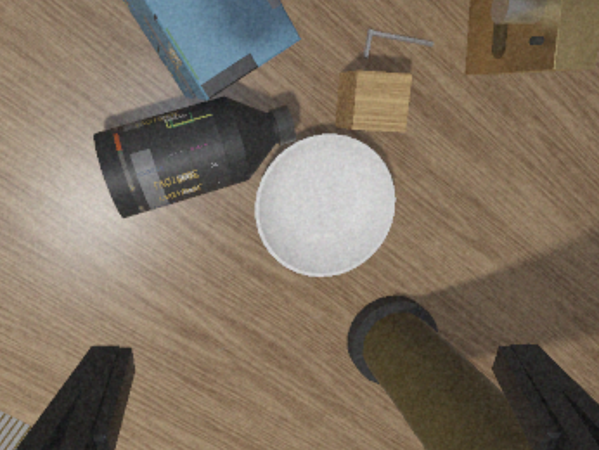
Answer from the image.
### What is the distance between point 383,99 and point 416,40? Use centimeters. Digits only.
8

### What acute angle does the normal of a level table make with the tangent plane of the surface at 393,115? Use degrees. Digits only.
90

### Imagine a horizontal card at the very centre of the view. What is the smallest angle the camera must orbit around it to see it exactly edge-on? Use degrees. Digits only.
70

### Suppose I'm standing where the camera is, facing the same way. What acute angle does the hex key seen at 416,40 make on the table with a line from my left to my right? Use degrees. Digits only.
9

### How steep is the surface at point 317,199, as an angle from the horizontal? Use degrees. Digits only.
0

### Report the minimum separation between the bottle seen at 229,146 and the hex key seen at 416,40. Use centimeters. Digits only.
9

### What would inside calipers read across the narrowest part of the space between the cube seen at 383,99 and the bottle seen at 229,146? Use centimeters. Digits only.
5

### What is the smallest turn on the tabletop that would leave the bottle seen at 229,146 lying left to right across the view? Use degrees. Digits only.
15

